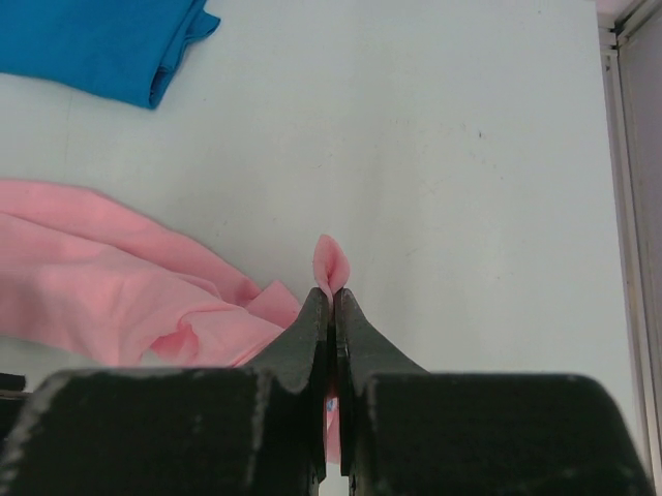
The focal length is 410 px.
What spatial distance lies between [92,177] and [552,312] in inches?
21.31

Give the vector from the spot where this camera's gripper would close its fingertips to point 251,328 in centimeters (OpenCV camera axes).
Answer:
(-6.9, 4.8, 19.0)

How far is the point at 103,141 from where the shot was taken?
1.515 ft

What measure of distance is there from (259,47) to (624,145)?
0.499 m

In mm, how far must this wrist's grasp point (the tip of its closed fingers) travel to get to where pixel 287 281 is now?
293

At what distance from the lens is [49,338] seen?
0.391 m

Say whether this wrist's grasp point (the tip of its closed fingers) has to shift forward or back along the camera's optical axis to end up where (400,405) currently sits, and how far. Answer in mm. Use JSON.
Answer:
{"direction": "back", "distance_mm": 118}

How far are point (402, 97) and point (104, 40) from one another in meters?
0.355

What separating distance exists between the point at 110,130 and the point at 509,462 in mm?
539

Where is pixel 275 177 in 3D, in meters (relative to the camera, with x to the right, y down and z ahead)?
(-0.069, -0.085, 0.467)

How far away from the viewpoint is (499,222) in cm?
47.6

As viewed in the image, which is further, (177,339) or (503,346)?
(503,346)

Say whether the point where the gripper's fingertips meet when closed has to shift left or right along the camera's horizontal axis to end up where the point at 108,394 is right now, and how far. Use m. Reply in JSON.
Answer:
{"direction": "left", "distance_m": 0.017}

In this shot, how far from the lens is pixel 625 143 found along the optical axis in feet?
1.765

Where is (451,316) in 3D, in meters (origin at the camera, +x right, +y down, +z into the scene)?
(0.127, 0.072, 0.444)

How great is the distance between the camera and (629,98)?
56.3 cm

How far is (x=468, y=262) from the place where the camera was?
0.460m

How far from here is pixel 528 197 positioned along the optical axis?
48.7 cm

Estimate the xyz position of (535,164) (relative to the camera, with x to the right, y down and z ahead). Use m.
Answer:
(0.248, -0.107, 0.499)

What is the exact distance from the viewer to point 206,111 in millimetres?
480

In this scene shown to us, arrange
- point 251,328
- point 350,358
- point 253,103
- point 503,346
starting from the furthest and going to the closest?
point 253,103
point 503,346
point 251,328
point 350,358

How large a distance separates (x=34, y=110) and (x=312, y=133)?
324mm

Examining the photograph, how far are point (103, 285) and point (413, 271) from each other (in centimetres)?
30.9

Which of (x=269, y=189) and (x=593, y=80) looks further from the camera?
(x=593, y=80)

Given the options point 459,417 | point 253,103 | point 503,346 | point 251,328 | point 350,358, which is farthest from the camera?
point 253,103

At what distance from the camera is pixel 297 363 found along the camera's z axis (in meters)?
0.080

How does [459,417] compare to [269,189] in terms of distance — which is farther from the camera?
[269,189]
